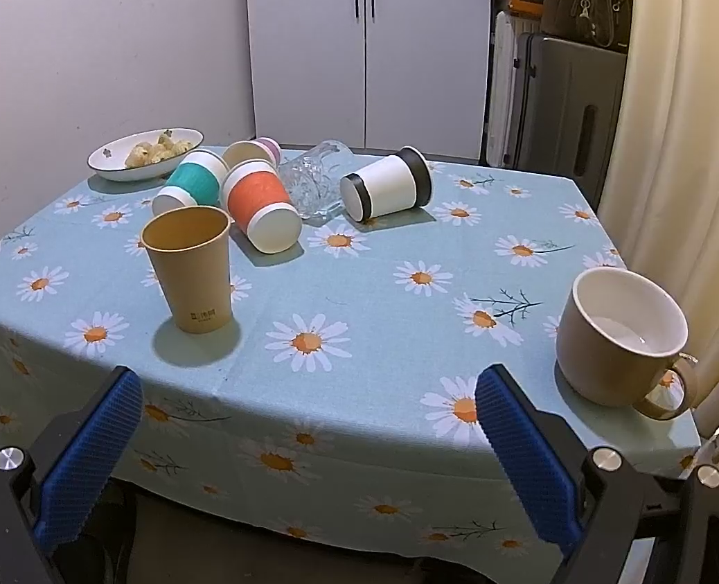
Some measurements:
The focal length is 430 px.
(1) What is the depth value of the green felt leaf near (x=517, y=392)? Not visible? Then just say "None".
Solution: None
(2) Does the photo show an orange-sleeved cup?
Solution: yep
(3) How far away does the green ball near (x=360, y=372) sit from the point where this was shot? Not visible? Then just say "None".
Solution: None
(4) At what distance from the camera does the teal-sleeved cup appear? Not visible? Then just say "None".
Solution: 443 millimeters
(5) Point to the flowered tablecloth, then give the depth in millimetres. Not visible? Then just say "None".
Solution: (x=381, y=295), 382 millimeters
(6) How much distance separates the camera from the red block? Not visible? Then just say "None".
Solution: None
